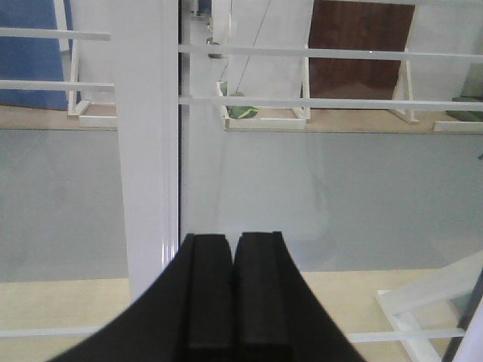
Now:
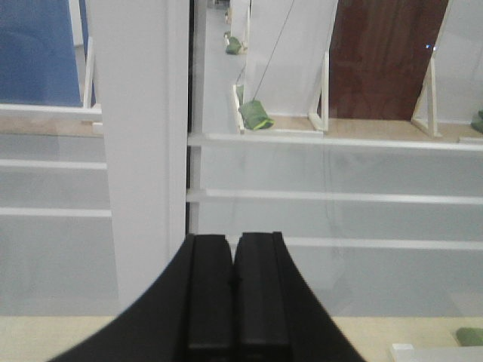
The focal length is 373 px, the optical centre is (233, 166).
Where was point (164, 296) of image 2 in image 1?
on the gripper
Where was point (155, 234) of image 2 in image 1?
[153, 85]
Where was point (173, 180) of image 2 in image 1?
[168, 28]
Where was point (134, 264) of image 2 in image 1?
[135, 117]
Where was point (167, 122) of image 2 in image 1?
out of view
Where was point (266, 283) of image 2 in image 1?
on the gripper
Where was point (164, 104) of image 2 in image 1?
out of view
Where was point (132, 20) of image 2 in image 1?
out of view
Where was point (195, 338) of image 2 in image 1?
on the gripper
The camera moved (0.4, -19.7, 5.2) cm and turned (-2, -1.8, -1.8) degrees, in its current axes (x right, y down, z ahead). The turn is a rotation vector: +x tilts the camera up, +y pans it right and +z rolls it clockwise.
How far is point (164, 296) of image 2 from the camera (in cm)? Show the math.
Same point in image 1: it moves with the camera, so can't triangulate
Depth by eye: about 8.6 cm
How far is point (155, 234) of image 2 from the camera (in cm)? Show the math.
Same point in image 1: (153, 85)
Lens distortion: small
With the camera's turn undone = (153, 85) rotated by (2, 1.8, 1.8) degrees = (167, 69)
Shift in y = 69 - 234 = -165 px
Pixels from centre = 69 - 166 = -97 px
Depth = (focal length * move down - pixels from centre * move ahead) / shift = (373 * (-19.7) - (-97) * 5.2) / (-165) = (-7348.1 - (-504.4)) / (-165) = -6843.7 / (-165) = 41.5 cm
